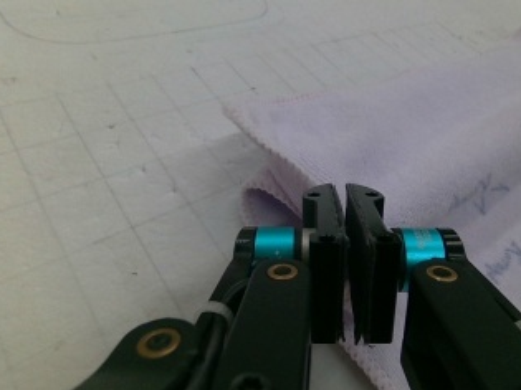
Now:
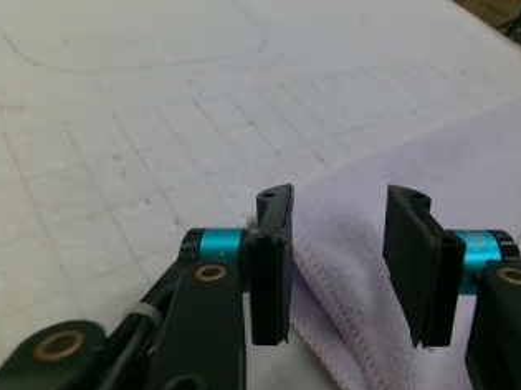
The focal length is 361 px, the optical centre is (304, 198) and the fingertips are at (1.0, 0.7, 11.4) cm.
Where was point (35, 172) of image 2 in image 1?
[28, 142]
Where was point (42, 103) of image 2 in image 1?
[35, 75]
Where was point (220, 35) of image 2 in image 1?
[219, 3]
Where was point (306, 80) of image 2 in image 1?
[310, 45]
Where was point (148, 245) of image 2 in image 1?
[144, 212]
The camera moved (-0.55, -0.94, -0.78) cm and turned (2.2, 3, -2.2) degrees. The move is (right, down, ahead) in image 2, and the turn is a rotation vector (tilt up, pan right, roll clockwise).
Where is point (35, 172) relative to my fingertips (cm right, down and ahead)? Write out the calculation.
Match in image 1: (28, 142)
Lens distortion: small
Corrected for the turn = (28, 142) rotated by (-2.2, -3, 2.2) degrees = (1, 143)
Parallax in x = 1 − 35 = -34 px
Pixels from centre = 1 − 304 = -303 px
Depth = (focal length × move right − pixels from centre × move ahead) ÷ parallax = (361 × (-0.55) − (-303) × (-0.78)) ÷ (-34) = (-198.55 − 236.34) ÷ (-34) = -434.89 ÷ (-34) = 12.8 cm
Right of the camera ≈ -9.7 cm
Down from the camera ≈ -0.9 cm
Offset = (right, down, depth) − fingertips = (-9.7, -0.9, 12.8) − (1.0, 0.7, 11.4) = (-10.7, -1.6, 1.4) cm
Between the fingers? no
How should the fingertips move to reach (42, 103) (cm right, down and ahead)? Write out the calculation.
Match in image 1: (35, 75)
Lens distortion: small
Corrected for the turn = (35, 75) rotated by (-2.2, -3, 2.2) degrees = (13, 75)
Parallax in x = 13 − 42 = -29 px
Pixels from centre = 13 − 304 = -291 px
Depth = (focal length × move right − pixels from centre × move ahead) ÷ parallax = (361 × (-0.55) − (-291) × (-0.78)) ÷ (-29) = (-198.55 − 226.98) ÷ (-29) = -425.53 ÷ (-29) = 14.7 cm
Right of the camera = (x − centre x) × depth ÷ focal length = (42 − 304) × 14.7 ÷ 361 = -10.7 cm
Down from the camera = (y − centre y) × depth ÷ focal length = (103 − 198) × 14.7 ÷ 361 = -3.9 cm
Offset = (right, down, depth) − fingertips = (-10.7, -3.9, 14.7) − (1.0, 0.7, 11.4) = (-11.7, -4.6, 3.3) cm
Between the fingers? no
